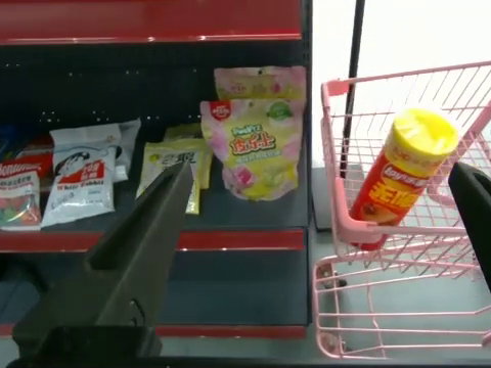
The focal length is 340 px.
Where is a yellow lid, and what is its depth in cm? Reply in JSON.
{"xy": [425, 133], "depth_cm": 32.9}
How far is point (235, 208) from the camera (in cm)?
64.9
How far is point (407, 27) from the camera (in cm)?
216.0
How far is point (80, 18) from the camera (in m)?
0.31
